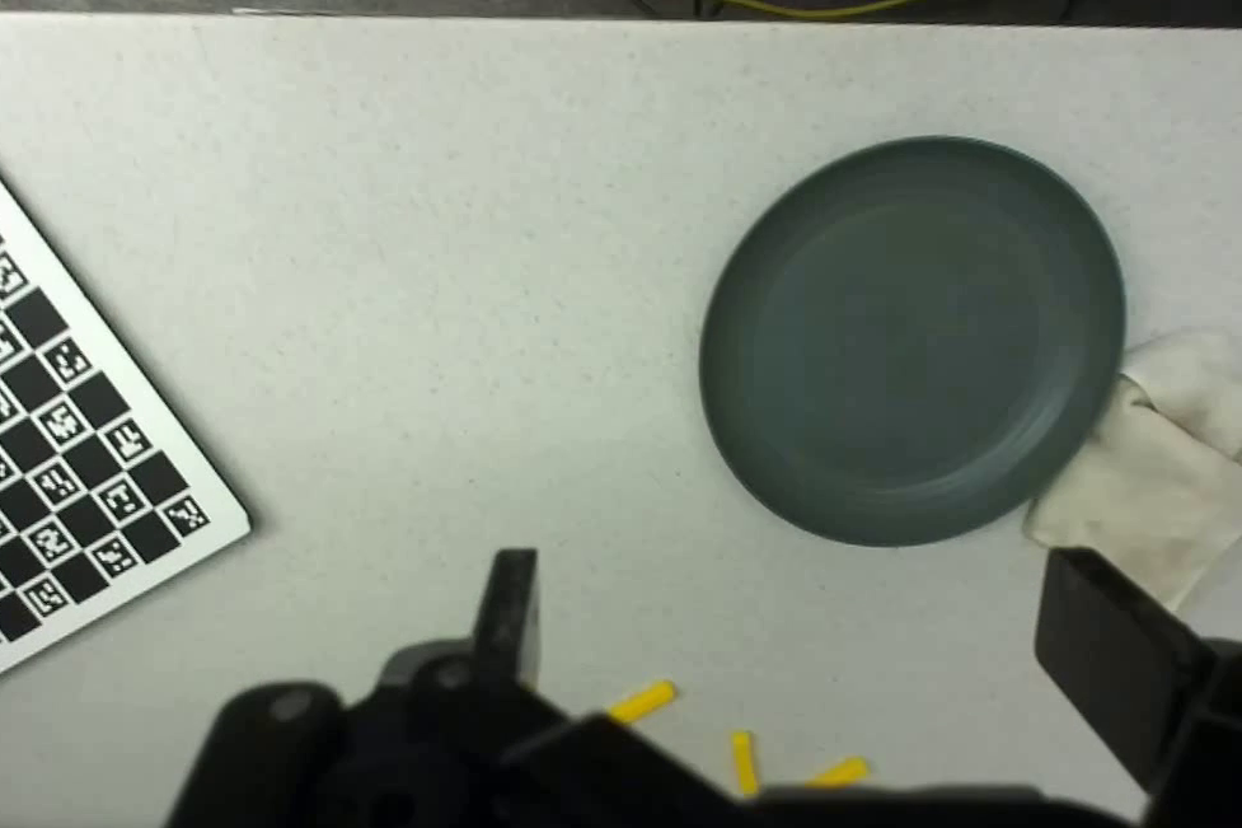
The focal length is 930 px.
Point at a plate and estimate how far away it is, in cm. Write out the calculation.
Position in the image: (914, 328)
Endpoints: (714, 440), (1108, 243)
Span in the image = sqrt((1108 - 714)^2 + (440 - 243)^2) = 441 px
True span ≈ 25.7 cm
Depth = focal length * true span / span in the image = 930 * 25.7 / 441 = 54.2 cm
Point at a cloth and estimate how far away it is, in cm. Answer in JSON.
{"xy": [1163, 491], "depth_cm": 62.3}
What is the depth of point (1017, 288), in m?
0.576
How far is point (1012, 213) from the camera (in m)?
0.555
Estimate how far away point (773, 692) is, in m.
0.696
